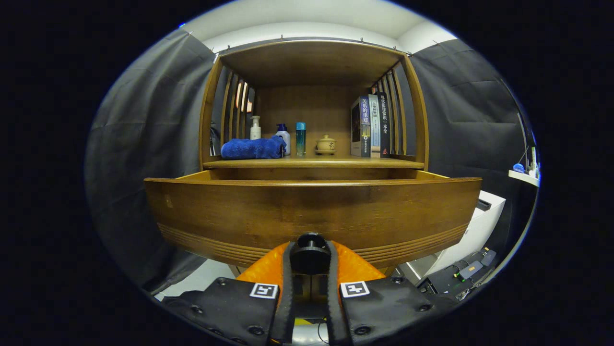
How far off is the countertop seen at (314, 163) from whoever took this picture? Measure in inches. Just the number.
13.1
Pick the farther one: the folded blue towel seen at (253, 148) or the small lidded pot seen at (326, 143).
small lidded pot
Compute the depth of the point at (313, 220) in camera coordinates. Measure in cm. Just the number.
14.6
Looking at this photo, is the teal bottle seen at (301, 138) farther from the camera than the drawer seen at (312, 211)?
yes
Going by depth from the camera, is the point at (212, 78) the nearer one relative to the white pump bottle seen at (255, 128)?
yes
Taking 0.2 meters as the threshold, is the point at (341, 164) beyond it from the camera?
yes
